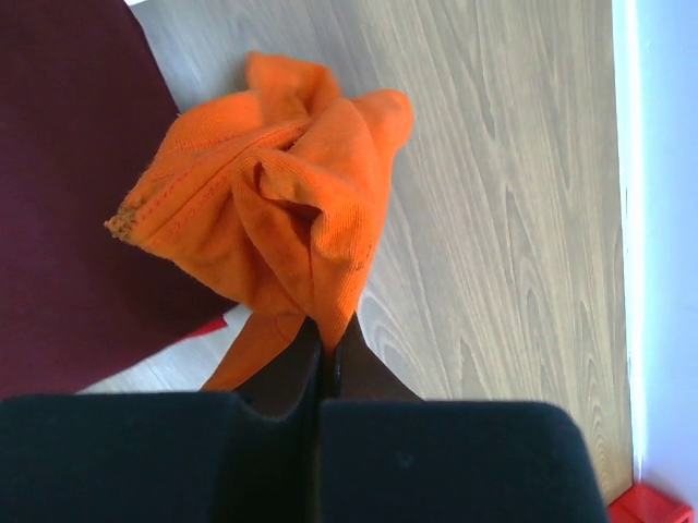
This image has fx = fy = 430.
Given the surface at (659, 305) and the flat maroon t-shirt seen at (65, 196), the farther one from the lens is the surface at (659, 305).
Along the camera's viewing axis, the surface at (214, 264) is 141 mm out.
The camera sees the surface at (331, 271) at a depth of 120 mm.
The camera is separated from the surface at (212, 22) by 262 mm.
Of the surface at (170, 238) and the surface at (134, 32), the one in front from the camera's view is the surface at (170, 238).
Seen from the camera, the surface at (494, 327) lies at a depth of 454 mm.
